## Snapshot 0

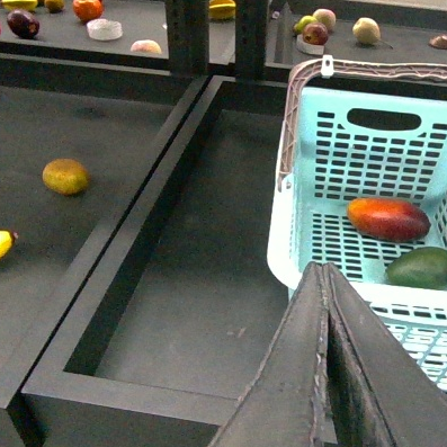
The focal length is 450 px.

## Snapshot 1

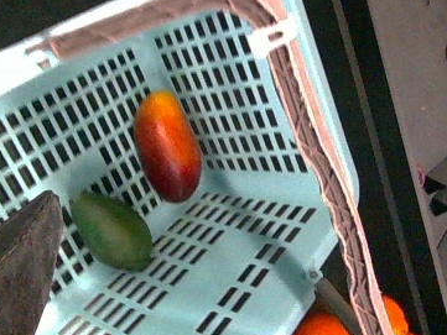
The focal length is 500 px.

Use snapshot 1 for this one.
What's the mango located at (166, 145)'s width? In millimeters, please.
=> Somewhere near 60 mm.
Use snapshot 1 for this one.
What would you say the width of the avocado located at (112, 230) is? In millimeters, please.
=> Something like 54 mm.
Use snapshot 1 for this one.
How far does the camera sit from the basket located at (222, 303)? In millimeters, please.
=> The depth is 421 mm.
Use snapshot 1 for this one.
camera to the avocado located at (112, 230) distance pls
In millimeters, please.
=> Close to 451 mm.
